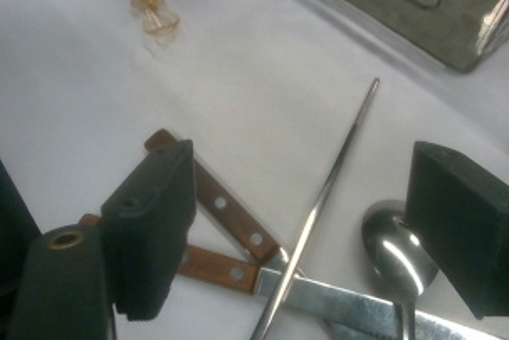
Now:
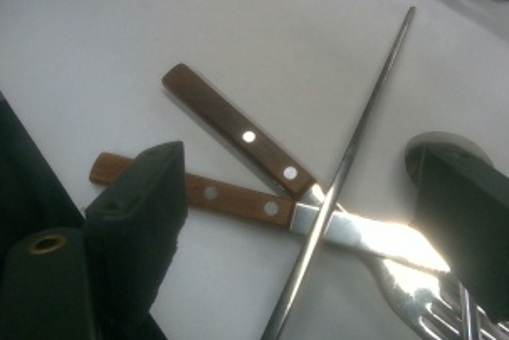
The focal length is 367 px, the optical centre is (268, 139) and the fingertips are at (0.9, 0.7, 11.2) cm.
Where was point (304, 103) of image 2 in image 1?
[274, 170]
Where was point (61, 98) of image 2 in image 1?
[49, 157]
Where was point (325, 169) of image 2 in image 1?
[288, 235]
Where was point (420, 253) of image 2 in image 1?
[372, 319]
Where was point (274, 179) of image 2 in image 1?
[241, 244]
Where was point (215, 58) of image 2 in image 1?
[195, 123]
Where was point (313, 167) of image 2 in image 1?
[278, 233]
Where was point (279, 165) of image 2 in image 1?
[247, 231]
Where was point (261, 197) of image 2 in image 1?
[228, 262]
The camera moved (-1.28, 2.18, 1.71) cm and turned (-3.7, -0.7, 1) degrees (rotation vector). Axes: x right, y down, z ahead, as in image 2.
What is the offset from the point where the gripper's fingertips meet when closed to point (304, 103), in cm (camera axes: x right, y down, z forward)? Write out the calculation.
Match in image 1: (274, 170)
Lens distortion: small
Without the rotation = (274, 170) rotated by (3.7, 0.7, -1) degrees = (279, 146)
Shift in y = 146 − 103 = 43 px
Pixels from centre = 146 − 139 = 7 px
Depth = (focal length × move down − pixels from centre × move ahead) / shift = (367 × 2.18 − 7 × 1.71) / 43 = (800.06 − 11.97) / 43 = 788.09 / 43 = 18.3 cm
Right of the camera = (x − centre x) × depth / focal length = (304 − 268) × 18.3 / 367 = 1.8 cm
Down from the camera = (y − centre y) × depth / focal length = (103 − 139) × 18.3 / 367 = -1.8 cm
Offset = (right, down, depth) − fingertips = (1.8, -1.8, 18.3) − (0.9, 0.7, 11.2) = (0.9, -2.5, 7.1) cm
Between the fingers? no
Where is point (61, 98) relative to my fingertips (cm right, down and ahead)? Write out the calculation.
Match in image 1: (49, 157)
Lens distortion: small
Without the rotation = (49, 157) rotated by (3.7, 0.7, -1) degrees = (55, 137)
Shift in y = 137 − 98 = 39 px
Pixels from centre = 137 − 139 = -2 px
Depth = (focal length × move down − pixels from centre × move ahead) / shift = (367 × 2.18 − (-2) × 1.71) / 39 = (800.06 − (-3.42)) / 39 = 803.48 / 39 = 20.6 cm
Right of the camera = (x − centre x) × depth / focal length = (61 − 268) × 20.6 / 367 = -11.6 cm
Down from the camera = (y − centre y) × depth / focal length = (98 − 139) × 20.6 / 367 = -2.3 cm
Offset = (right, down, depth) − fingertips = (-11.6, -2.3, 20.6) − (0.9, 0.7, 11.2) = (-12.5, -3.0, 9.4) cm
Between the fingers? no
